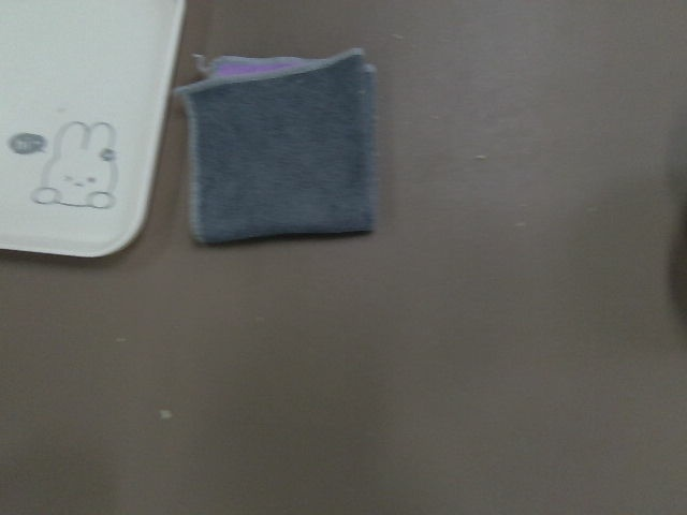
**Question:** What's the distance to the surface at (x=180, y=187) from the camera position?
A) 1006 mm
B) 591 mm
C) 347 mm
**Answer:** C

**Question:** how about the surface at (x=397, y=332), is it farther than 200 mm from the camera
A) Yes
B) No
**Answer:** A

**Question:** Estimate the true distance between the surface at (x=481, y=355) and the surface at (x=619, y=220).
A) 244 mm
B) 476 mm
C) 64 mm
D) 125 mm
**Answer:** D

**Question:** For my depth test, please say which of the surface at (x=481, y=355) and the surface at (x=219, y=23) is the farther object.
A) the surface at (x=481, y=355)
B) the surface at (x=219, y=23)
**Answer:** B

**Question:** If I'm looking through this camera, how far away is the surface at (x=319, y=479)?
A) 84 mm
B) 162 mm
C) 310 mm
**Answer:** C

